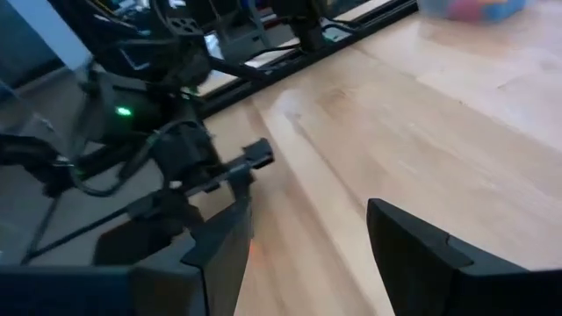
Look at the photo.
**Which sits closer to the camera, point (223,86) or point (333,289), in this frame?**
point (333,289)

**From the camera's point of view, how much farther is point (9,177) than point (401,37)?**
around 258.6 centimetres

**Please tell me the depth of point (31,247) as seen from the camera.**
around 199.0 centimetres

**Point (527,82) or point (190,139): which one is farther away from the camera?**
point (527,82)

**Between point (333,289) and point (223,86), how far is it?**
around 50.1 centimetres

**Please estimate how far point (527,82) lies from point (401,37).**
around 25.1 centimetres

**Kindly provide the distance between point (31,247) and point (9,177).**
around 175.0 centimetres

